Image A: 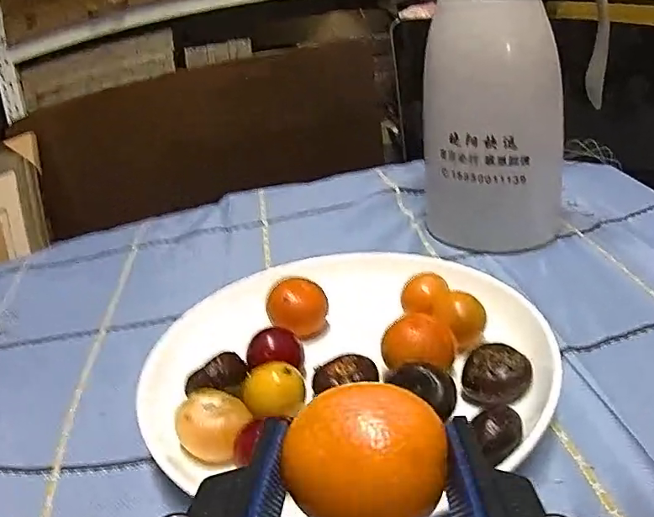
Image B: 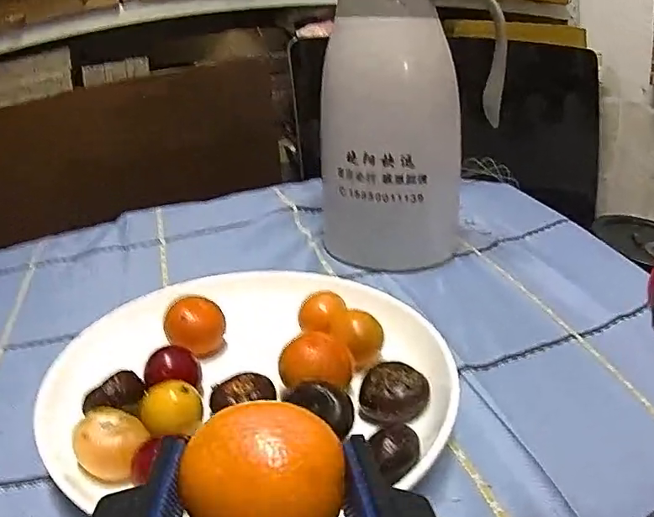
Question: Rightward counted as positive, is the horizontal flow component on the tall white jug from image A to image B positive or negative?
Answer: negative

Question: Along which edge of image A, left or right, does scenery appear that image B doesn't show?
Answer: left

